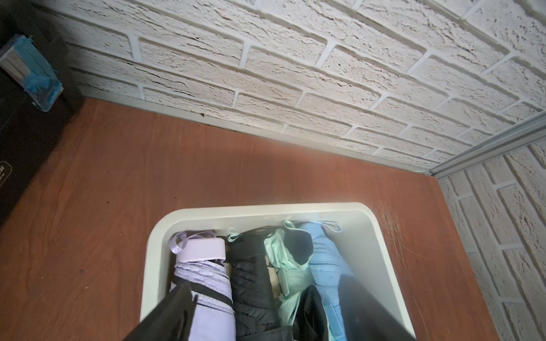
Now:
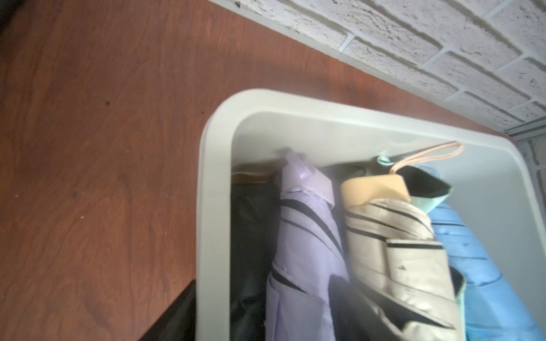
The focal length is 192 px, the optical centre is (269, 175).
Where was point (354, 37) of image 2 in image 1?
[288, 125]
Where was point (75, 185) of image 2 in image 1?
[82, 264]
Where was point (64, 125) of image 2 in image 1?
[77, 223]
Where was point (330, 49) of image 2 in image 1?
[274, 133]
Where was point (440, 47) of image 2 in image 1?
[350, 125]
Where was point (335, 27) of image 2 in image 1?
[273, 121]
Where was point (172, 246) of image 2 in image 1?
hidden
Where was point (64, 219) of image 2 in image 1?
[73, 291]
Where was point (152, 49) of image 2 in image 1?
[140, 159]
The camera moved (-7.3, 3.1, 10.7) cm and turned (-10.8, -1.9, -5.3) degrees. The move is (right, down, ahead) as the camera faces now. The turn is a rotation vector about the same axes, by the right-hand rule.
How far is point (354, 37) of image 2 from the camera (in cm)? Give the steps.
Match in image 1: (288, 125)
Lens distortion: small, but non-square pixels can throw off triangulation
Depth ≈ 34.2 cm
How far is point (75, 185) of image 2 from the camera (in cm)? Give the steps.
Match in image 1: (82, 264)
Lens distortion: small
Without the rotation = (82, 264) rotated by (10.8, 1.9, 5.3) degrees = (99, 206)
Parallax in x = 99 − 75 = 24 px
Pixels from centre = 99 − 269 = -170 px
Depth = (focal length × move right − pixels from centre × move ahead) ÷ parallax = (192 × (-7.3) − (-170) × 10.7) ÷ 24 = (-1401.6 − (-1819)) ÷ 24 = 417.4 ÷ 24 = 17.4 cm
